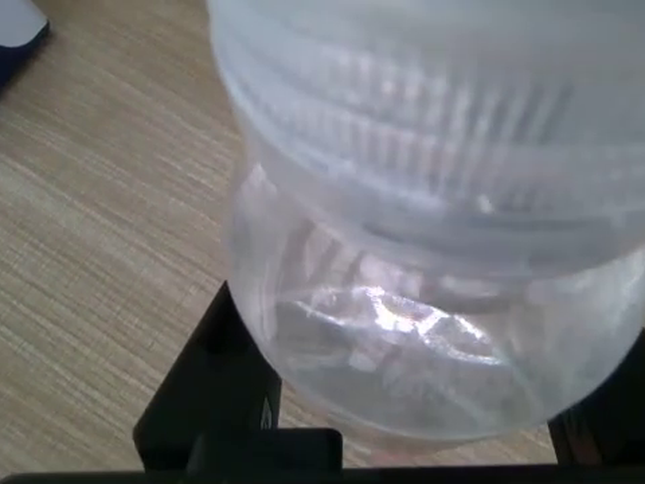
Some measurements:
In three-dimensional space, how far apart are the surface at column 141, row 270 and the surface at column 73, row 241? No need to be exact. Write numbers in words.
four centimetres

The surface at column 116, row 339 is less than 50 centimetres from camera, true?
yes

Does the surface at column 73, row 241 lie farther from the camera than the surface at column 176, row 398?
yes

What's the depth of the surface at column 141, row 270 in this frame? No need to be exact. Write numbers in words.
twenty-three centimetres

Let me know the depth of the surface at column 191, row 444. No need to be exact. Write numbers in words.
seven centimetres

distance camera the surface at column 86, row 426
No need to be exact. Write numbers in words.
twenty-one centimetres

